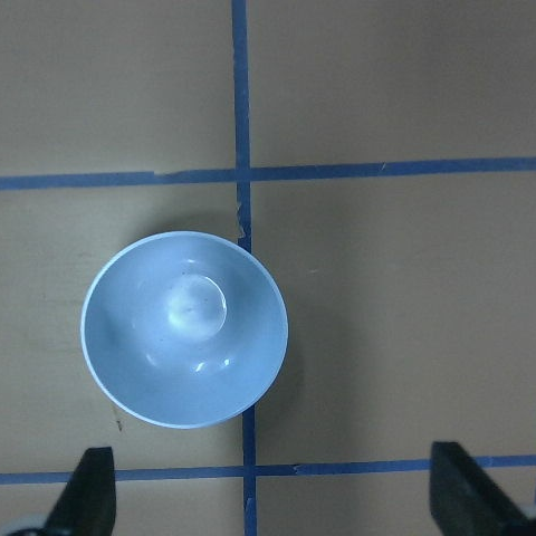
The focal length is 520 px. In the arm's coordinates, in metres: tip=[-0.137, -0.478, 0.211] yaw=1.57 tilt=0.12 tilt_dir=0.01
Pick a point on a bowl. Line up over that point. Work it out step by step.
Bowl: pixel (184, 317)
Going straight down, the gripper lands at: (245, 283)
Offset right in the image ≈ -0.046 m
Offset up in the image ≈ -0.032 m
Image right, in the arm's axes = (cos(yaw), sin(yaw)) = (cos(1.57), sin(1.57)) = (0.001, 1.000)
Image up, in the arm's axes = (-sin(yaw), cos(yaw)) = (-1.000, 0.001)
Move = offset right · image right + offset up · image up = -0.046 · (0.001, 1.000) + (-0.032) · (-1.000, 0.001) = (0.032, -0.046) m
Goal = tip + move = (-0.137, -0.478) + (0.032, -0.046) = (-0.105, -0.524) m
Distance to move = √(0.032² + (-0.046)²) = 0.056 m
Lined up before the move (within 0.02 m)? 0.056 ≥ 0.02, so no
